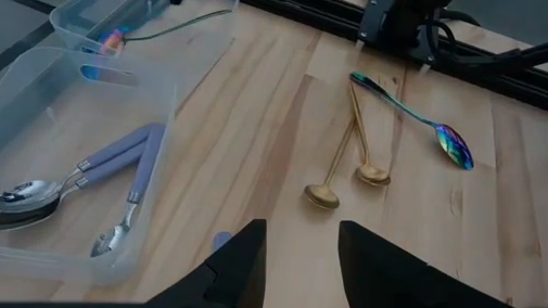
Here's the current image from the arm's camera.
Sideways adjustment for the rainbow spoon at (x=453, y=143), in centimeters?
21.4 centimeters to the right
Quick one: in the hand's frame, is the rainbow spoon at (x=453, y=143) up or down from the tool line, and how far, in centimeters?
5.4 centimeters down
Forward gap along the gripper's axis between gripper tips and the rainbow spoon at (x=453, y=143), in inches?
approx. 13.2 inches
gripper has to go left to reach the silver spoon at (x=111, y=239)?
yes
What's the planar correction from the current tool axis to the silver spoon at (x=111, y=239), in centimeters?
14.8 centimeters to the left, then 9.1 centimeters down
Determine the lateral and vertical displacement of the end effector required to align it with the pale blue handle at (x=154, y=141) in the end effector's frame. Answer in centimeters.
13.7 centimeters to the left, then 3.3 centimeters down
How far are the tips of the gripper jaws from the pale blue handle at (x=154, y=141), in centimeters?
approx. 29.5 centimeters
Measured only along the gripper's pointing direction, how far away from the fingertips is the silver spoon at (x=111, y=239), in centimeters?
approx. 16.0 centimeters
